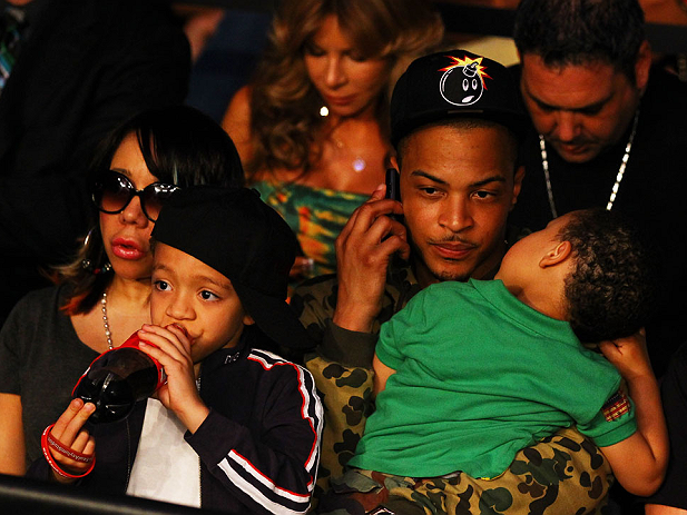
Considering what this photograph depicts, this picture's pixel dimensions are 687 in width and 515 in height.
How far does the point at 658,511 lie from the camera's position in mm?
4432

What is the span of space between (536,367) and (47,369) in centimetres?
131

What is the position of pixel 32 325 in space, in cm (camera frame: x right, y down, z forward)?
(-80, 17, 496)

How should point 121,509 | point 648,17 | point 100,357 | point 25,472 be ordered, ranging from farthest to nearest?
point 648,17
point 25,472
point 100,357
point 121,509

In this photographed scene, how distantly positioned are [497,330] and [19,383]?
4.21 feet

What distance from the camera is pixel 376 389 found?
4.64 metres

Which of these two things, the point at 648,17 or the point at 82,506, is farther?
the point at 648,17

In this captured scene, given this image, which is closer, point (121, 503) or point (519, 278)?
point (121, 503)

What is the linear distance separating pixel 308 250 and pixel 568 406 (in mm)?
2829

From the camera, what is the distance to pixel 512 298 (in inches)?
170

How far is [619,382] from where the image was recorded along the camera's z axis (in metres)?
4.25

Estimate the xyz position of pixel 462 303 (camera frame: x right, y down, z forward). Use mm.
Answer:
(267, 102, 4344)

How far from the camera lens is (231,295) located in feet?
13.8

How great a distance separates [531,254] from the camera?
4454mm

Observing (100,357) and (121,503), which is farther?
(100,357)

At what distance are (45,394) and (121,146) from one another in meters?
0.69

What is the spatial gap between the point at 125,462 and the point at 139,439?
2.3 inches

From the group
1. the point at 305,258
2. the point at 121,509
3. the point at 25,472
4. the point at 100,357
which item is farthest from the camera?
the point at 305,258

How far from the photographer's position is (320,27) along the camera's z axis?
22.0 ft

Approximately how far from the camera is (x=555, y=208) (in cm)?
625

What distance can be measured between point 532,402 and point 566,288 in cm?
27

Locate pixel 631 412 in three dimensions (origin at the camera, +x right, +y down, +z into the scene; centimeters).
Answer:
(64, 34, 429)

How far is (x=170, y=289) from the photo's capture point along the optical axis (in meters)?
4.16
